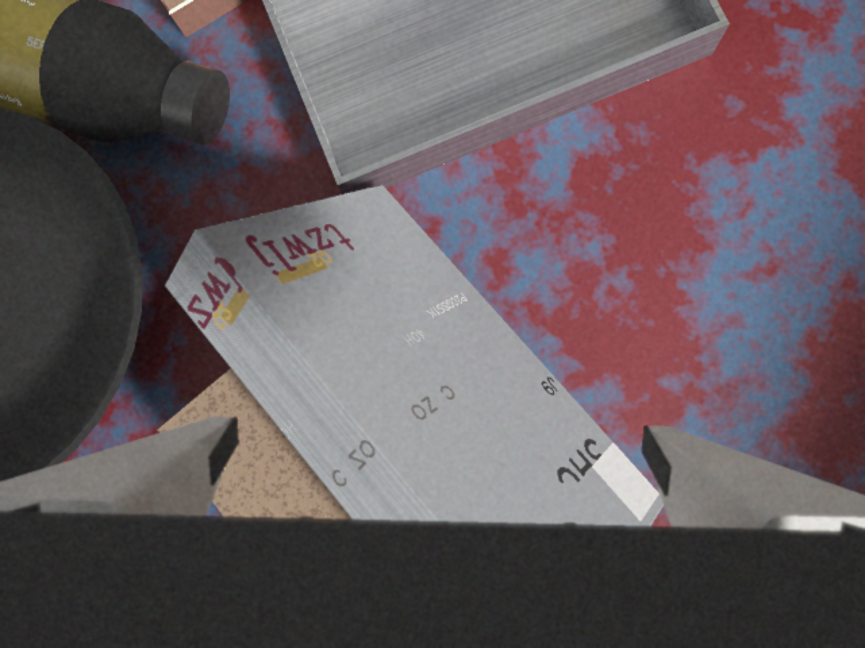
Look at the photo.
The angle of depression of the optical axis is 79 deg.
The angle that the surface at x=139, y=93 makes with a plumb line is 51 deg.
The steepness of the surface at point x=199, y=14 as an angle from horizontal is 90 deg.
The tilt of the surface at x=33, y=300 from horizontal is 0 deg.
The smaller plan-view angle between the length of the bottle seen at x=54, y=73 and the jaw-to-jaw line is 19 deg.
